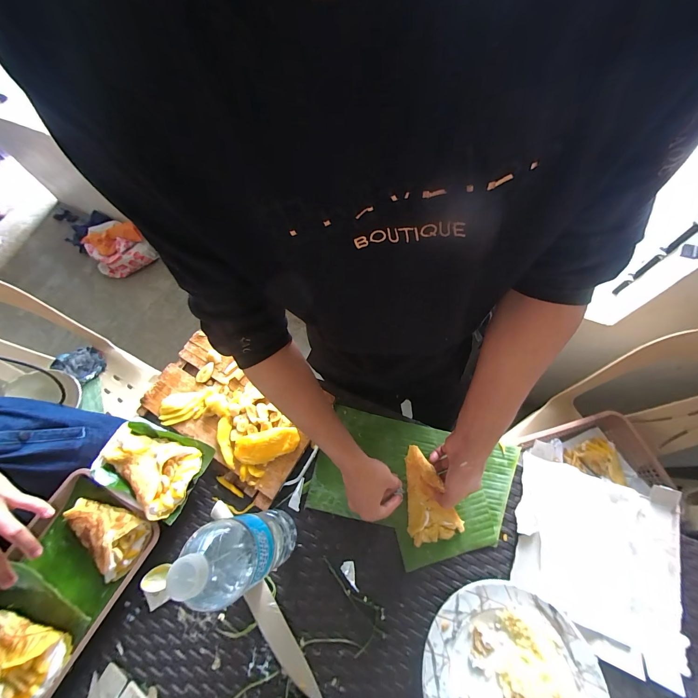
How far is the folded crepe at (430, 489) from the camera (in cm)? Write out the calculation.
Endpoints: (409, 445), (456, 534)
True size ≈ 15.7 cm
Size in pixels = √((456 - 409)² + (534 - 445)²) = 101 px
Focal length ≈ 290 px
Depth = focal length · true size / size in pixels = 290 · 15.7 / 101 = 45.1 cm
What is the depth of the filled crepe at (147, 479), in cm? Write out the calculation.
Endpoints: (102, 451), (186, 496)
True size ≈ 16.6 cm
Size in pixels = √((186 - 102)² + (496 - 451)²) = 95 px
Depth = focal length · true size / size in pixels = 290 · 16.6 / 95 = 50.7 cm
